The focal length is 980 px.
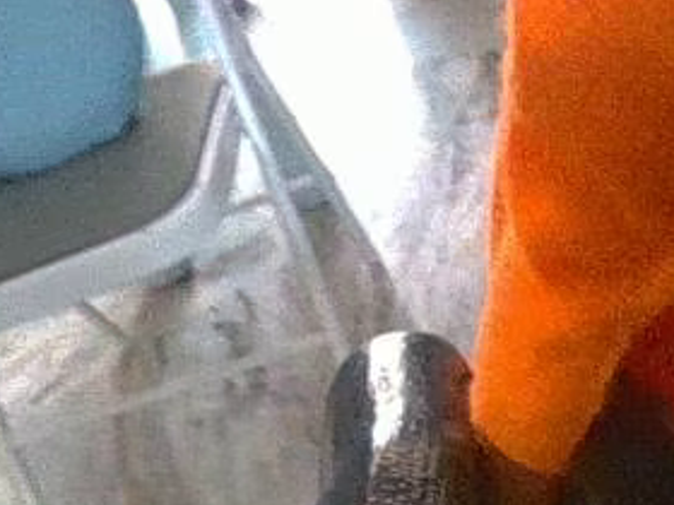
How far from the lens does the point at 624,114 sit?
0.061 m

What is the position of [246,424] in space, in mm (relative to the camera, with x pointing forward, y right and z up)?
(1253, -115, -221)

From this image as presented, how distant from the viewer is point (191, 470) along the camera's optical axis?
1.234m

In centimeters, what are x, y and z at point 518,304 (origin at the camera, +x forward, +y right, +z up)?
(6.8, 1.3, -0.4)

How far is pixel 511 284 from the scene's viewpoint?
6.9 cm

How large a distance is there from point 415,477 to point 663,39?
3.3 cm

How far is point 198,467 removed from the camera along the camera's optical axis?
123.1cm

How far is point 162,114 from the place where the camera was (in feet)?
3.453

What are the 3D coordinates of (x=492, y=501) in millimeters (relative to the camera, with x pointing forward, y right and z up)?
(73, 12, -19)

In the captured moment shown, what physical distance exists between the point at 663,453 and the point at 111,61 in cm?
101.0

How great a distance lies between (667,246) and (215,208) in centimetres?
86.2

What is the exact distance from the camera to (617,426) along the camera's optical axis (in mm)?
69

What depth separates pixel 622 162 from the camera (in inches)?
2.45

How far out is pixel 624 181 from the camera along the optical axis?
63 mm

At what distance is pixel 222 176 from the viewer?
94.6cm

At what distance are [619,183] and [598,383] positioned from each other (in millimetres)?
15
